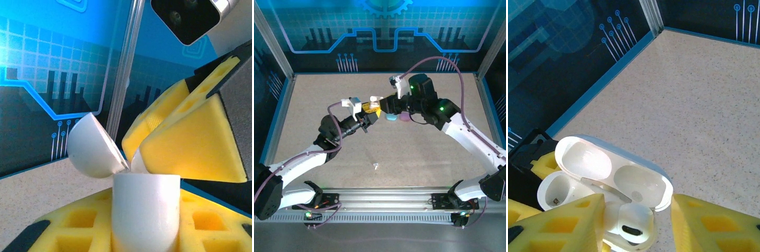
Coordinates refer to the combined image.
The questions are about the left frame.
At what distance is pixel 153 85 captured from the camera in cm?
79.0

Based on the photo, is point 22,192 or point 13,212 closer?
point 13,212

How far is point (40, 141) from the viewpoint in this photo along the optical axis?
66.5cm

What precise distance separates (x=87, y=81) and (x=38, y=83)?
0.18 m

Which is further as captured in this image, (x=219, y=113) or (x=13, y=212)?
(x=13, y=212)

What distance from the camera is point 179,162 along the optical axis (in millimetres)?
81

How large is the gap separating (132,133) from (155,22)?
2.449 feet

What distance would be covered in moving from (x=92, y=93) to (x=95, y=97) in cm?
2.6

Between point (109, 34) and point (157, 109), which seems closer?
point (157, 109)

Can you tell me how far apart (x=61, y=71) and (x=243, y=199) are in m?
0.72

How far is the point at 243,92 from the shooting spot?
0.236ft

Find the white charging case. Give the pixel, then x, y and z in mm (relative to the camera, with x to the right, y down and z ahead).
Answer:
[145, 210], at (5, 22, 54)

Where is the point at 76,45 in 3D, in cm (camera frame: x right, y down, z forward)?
(-15.4, -25.0, 64.9)

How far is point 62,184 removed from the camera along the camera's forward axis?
0.60 metres

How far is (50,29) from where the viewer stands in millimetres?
567

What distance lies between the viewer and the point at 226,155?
0.07 metres

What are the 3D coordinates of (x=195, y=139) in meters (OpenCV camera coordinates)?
(0.026, 0.005, 0.075)

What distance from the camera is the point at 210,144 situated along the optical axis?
0.240 ft
